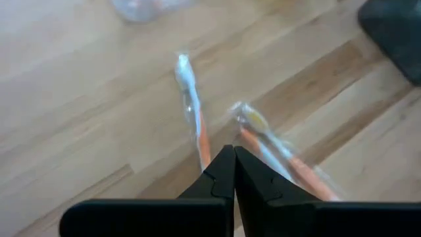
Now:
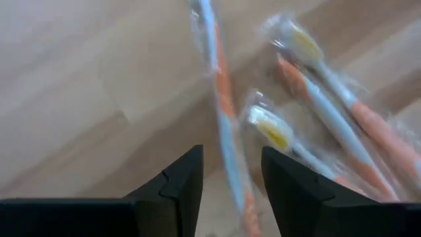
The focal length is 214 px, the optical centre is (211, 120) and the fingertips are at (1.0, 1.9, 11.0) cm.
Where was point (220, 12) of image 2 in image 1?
[202, 96]
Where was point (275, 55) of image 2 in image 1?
[239, 126]
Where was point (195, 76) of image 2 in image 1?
[182, 139]
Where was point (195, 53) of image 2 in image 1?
[185, 124]
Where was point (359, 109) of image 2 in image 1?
[294, 162]
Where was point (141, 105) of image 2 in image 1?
[144, 159]
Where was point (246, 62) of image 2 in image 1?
[219, 131]
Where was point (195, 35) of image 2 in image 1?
[186, 112]
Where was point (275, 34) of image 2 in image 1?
[239, 113]
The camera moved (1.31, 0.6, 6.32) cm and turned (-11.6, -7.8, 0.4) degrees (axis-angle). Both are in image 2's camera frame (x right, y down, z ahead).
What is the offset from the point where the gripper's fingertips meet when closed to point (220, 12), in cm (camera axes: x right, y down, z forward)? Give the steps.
In image 1: (202, 96)
Lens distortion: small
Without the rotation = (202, 96) rotated by (11.6, 7.8, -0.4) degrees = (231, 50)
Parallax in y = 50 - 12 = 38 px
Pixels from centre = 50 - 120 = -70 px
Depth = (focal length * move down - pixels from centre * move ahead) / parallax = (214 * 0.6 - (-70) * 6.32) / 38 = (128.4 - (-442.4)) / 38 = 570.8 / 38 = 15.0 cm
Right of the camera = (x - centre x) * depth / focal length = (220 - 211) * 15.0 / 214 = 0.6 cm
Down from the camera = (y - centre y) * depth / focal length = (12 - 120) * 15.0 / 214 = -7.6 cm
Offset = (right, down, depth) - fingertips = (0.6, -7.6, 15.0) - (1.0, 1.9, 11.0) = (-0.4, -9.5, 4.0) cm
Would the fingertips close on that exact spot? no
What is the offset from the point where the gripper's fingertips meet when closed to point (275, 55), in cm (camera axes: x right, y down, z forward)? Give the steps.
In image 1: (239, 126)
Lens distortion: small
Without the rotation = (239, 126) rotated by (11.6, 7.8, -0.4) degrees = (270, 81)
Parallax in y = 81 - 55 = 26 px
Pixels from centre = 81 - 120 = -39 px
Depth = (focal length * move down - pixels from centre * move ahead) / parallax = (214 * 0.6 - (-39) * 6.32) / 26 = (128.4 - (-246.48)) / 26 = 374.88 / 26 = 14.4 cm
Right of the camera = (x - centre x) * depth / focal length = (275 - 211) * 14.4 / 214 = 4.3 cm
Down from the camera = (y - centre y) * depth / focal length = (55 - 120) * 14.4 / 214 = -4.4 cm
Offset = (right, down, depth) - fingertips = (4.3, -4.4, 14.4) - (1.0, 1.9, 11.0) = (3.3, -6.3, 3.4) cm
Would the fingertips close on that exact spot? no
